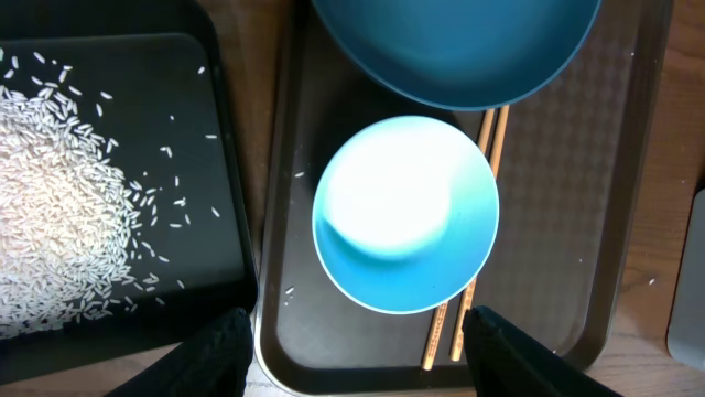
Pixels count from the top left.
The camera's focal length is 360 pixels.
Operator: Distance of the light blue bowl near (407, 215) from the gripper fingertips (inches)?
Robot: 6.8in
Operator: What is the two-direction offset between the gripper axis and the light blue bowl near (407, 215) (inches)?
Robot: Right by 1.5in, down by 2.1in
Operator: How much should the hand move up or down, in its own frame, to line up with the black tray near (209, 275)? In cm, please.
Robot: Down by 7.5cm
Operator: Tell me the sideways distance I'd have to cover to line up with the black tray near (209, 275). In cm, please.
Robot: Left by 9.5cm
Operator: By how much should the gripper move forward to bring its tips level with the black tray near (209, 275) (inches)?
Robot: 4.6in
